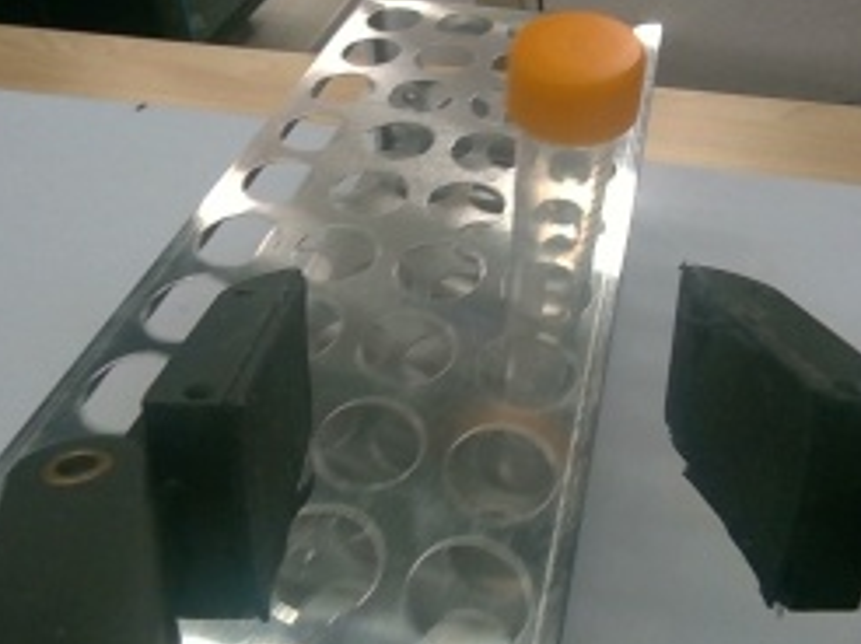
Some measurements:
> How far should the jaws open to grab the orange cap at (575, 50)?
0.020 m or so.
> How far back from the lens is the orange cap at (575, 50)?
Depth: 0.115 m.
